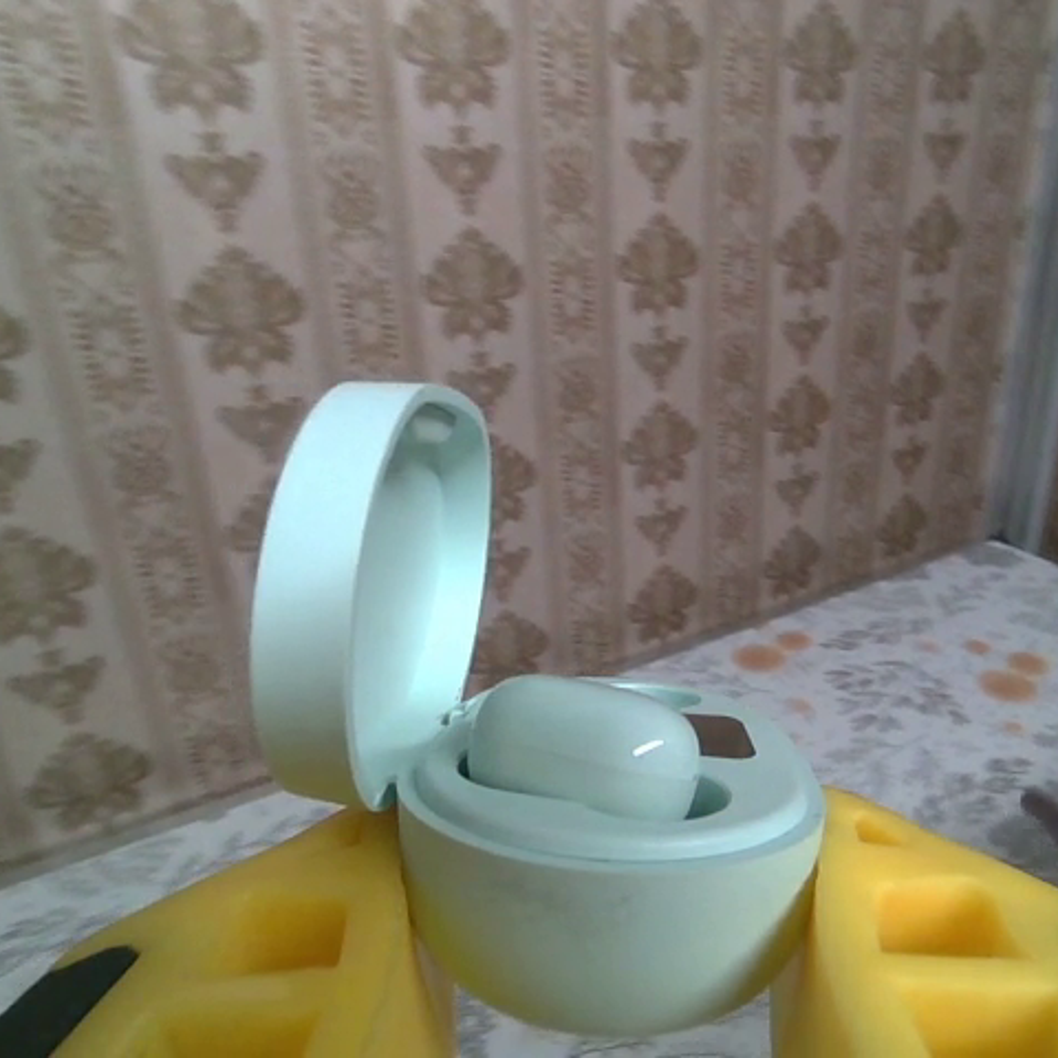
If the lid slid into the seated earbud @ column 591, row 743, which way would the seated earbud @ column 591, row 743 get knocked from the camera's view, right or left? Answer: right
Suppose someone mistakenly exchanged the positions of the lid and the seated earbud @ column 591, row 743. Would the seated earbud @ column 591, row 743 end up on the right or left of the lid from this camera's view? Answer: left
